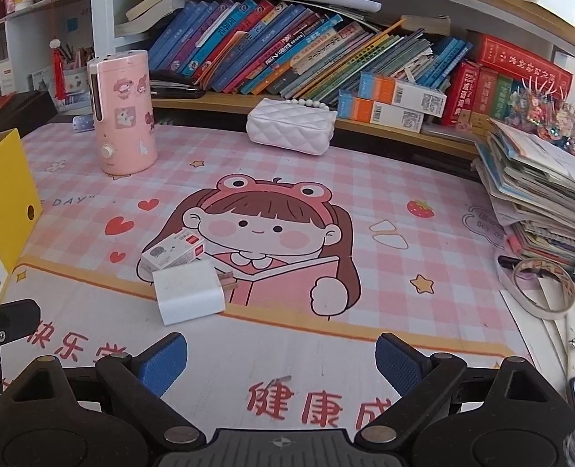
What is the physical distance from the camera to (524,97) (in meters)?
0.441

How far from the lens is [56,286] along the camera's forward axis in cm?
25.9

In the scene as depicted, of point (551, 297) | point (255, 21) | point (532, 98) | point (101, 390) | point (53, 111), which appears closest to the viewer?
point (101, 390)

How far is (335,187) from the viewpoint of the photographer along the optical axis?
433 mm

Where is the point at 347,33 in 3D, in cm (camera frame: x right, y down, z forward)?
(10.7, -35.7, 51.6)

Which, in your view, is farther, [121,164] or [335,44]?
[335,44]

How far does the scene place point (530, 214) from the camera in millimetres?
342

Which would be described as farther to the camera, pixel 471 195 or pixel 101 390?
pixel 471 195

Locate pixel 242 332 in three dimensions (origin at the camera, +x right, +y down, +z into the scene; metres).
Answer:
(-0.035, 0.076, 0.249)

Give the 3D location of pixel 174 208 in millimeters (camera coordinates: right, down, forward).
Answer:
(-129, -30, 367)

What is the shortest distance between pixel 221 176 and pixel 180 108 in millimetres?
265

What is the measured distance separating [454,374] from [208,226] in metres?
0.304

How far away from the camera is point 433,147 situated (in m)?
0.522

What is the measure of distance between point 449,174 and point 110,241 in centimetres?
51.1

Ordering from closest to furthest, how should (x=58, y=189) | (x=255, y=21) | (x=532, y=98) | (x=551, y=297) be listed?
(x=551, y=297) < (x=58, y=189) < (x=532, y=98) < (x=255, y=21)

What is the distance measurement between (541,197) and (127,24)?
2.388 feet

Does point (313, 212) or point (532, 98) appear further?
point (532, 98)

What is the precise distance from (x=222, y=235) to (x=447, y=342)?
0.783 ft

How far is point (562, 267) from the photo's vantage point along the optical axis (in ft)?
1.030

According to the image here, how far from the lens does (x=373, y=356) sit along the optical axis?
0.240m

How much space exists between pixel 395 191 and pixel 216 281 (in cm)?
29.5

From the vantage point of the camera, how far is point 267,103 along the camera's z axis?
1.641 ft

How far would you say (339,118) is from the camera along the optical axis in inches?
21.01
